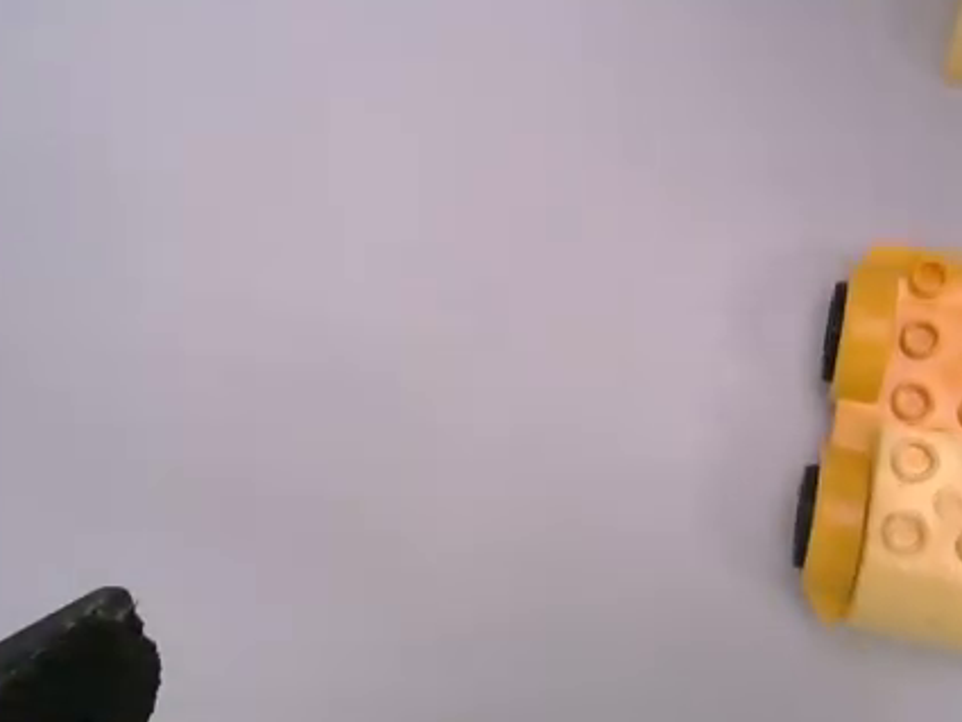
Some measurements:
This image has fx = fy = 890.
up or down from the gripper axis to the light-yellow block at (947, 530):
down
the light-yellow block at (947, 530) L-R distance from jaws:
8 centimetres right
